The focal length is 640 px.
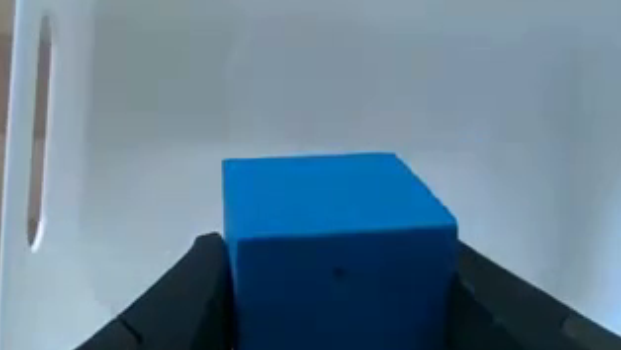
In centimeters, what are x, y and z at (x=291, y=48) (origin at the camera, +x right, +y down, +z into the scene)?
(-0.7, -4.4, 22.4)

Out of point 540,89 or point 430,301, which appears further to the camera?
point 540,89

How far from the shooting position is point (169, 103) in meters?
0.22

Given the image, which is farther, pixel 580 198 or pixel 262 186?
pixel 580 198

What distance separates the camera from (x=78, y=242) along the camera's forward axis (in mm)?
212

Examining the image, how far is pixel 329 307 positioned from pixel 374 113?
0.495ft

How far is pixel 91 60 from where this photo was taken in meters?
0.21

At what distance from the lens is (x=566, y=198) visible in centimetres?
24.9

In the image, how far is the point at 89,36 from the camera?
20.8 centimetres

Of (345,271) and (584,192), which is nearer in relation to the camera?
(345,271)

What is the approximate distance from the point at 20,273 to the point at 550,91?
0.647 ft

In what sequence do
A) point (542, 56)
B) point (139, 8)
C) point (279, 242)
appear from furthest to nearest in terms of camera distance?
point (542, 56) > point (139, 8) > point (279, 242)

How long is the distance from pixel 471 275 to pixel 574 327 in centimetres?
1.6

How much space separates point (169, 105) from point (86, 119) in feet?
0.09

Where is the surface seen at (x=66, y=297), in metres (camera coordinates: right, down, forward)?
(-0.082, 0.041, 0.209)

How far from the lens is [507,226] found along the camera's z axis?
0.813 ft

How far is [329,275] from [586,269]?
0.613 ft

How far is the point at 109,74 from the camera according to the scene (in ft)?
0.69

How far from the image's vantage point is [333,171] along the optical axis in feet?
0.36

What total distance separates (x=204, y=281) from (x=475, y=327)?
35 millimetres

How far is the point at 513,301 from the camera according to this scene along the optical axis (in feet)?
0.27

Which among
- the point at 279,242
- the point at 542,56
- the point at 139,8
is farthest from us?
the point at 542,56

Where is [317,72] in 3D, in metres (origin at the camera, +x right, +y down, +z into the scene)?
(0.002, -0.037, 0.227)
